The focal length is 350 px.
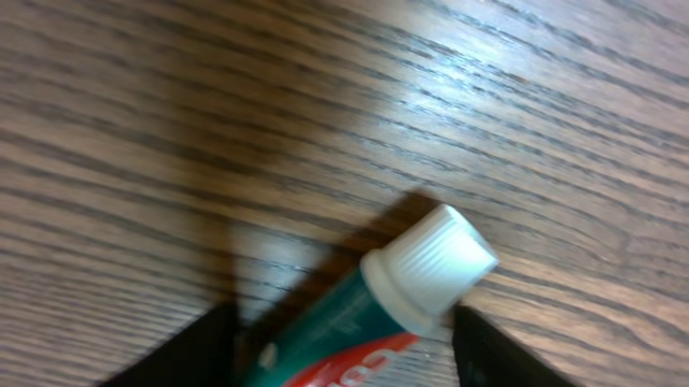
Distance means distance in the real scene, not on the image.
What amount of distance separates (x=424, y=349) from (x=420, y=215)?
0.144ft

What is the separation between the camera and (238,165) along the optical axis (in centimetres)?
8.2

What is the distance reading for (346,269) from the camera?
93 millimetres

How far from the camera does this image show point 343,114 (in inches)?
3.09

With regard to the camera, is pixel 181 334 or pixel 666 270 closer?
pixel 181 334

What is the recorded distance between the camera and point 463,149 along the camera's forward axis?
8.2 centimetres

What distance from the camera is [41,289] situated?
0.306 ft

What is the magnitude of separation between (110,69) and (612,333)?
149 millimetres

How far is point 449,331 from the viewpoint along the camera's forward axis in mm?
101

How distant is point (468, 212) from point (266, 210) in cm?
5.0

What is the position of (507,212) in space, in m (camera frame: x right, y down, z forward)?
(0.041, 0.004, 0.088)

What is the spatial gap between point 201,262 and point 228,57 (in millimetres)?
52

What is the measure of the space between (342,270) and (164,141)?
0.054 meters

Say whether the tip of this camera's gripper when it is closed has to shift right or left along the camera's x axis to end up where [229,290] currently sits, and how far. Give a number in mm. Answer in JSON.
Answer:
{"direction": "left", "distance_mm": 30}

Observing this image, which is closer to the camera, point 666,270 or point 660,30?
point 660,30

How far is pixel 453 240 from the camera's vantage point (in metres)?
0.069

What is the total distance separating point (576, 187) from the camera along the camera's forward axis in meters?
0.086

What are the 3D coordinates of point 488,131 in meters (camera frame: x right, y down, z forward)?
(0.033, -0.015, 0.080)

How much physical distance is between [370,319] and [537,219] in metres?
0.051

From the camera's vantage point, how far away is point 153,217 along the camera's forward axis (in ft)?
0.284

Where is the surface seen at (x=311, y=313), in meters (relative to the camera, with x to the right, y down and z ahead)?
(-0.007, 0.026, 0.076)

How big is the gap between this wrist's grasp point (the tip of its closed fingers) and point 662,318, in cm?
9.3

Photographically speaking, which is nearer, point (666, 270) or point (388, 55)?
point (388, 55)

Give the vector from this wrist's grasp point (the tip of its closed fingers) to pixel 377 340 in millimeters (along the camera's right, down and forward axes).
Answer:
(7, -4, -24)

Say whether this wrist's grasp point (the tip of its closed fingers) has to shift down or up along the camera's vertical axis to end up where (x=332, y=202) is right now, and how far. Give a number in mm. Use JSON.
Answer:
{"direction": "up", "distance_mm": 32}
